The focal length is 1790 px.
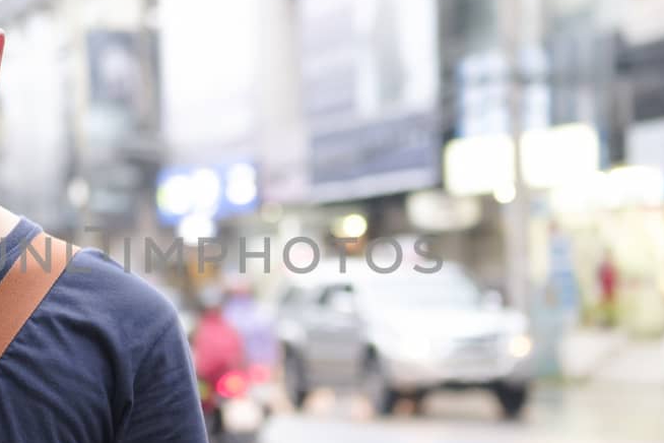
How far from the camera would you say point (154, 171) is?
56.2 m

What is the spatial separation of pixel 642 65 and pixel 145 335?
90.1ft

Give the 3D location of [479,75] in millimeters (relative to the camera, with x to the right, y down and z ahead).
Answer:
(2722, -2694, 33450)

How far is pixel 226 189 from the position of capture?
4838 centimetres

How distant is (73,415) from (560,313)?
102 ft

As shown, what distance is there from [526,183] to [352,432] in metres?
10.0

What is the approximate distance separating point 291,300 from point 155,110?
33571 millimetres

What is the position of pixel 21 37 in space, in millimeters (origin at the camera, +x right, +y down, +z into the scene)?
(-9897, -5892, 56731)

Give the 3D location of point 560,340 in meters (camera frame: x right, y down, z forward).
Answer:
(3.93, 2.05, 31.11)

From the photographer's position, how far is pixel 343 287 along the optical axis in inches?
924

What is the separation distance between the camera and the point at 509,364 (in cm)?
2242

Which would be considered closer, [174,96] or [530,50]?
[530,50]

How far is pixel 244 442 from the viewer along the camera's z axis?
1385 centimetres

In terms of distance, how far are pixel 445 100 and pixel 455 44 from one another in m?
1.20

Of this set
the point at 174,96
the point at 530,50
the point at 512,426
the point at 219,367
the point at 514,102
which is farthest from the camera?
the point at 174,96

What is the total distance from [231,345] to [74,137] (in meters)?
48.8

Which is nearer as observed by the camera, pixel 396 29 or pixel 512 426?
pixel 512 426

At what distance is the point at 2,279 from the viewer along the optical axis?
6.60 ft

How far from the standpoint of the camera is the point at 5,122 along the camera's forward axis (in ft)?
192

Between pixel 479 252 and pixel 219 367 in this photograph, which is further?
pixel 479 252

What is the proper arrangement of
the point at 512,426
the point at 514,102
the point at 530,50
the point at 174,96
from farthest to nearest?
the point at 174,96 → the point at 530,50 → the point at 514,102 → the point at 512,426

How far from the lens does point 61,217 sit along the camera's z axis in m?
59.3

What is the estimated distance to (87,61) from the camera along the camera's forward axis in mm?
59852
